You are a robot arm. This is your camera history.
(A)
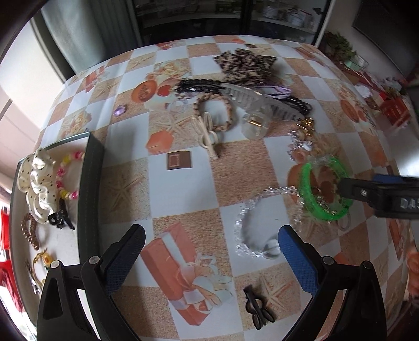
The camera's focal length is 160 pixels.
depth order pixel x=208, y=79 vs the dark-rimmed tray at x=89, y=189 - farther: Pixel x=208, y=79
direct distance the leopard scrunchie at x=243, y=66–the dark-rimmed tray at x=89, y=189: 24.0 cm
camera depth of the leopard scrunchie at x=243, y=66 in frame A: 17.8 cm
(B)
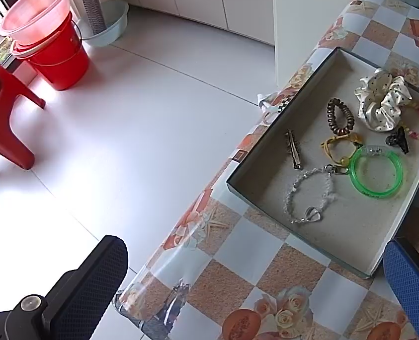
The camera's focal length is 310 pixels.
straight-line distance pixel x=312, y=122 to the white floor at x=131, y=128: 94.0 cm
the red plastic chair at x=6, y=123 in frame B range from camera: 112.8 cm
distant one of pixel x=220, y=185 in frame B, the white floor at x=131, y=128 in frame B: The white floor at x=131, y=128 in frame B
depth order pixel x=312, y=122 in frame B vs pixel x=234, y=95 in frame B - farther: Pixel x=234, y=95 in frame B
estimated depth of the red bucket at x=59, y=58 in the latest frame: 125.7 cm
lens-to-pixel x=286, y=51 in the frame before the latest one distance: 25.3 cm
